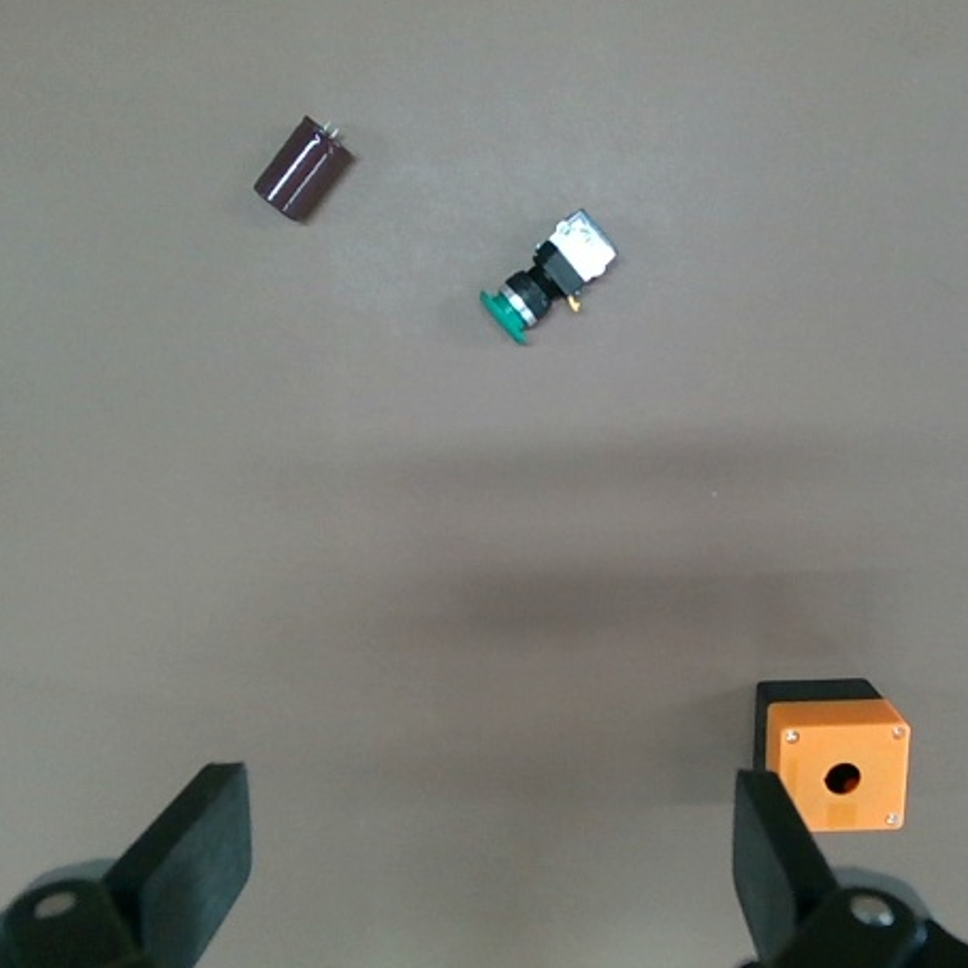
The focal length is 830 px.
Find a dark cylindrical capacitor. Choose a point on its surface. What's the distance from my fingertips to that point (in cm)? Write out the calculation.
Where the fingertips would meet: pixel (499, 785), depth ≈ 16.4 cm
Dark cylindrical capacitor: pixel (303, 171), depth ≈ 45.9 cm
Ahead = object depth - fingertip depth = 45.9 - 16.4 = 29.5 cm
Right of the fingertips ≈ -12.9 cm
Down from the fingertips ≈ -23.5 cm
Distance = √(ahead² + right² + down²) = √(29.5² + (-12.9)² + (-23.5)²) = 39.9 cm
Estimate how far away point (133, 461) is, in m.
0.519
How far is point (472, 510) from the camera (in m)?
0.524
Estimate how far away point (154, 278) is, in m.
0.495
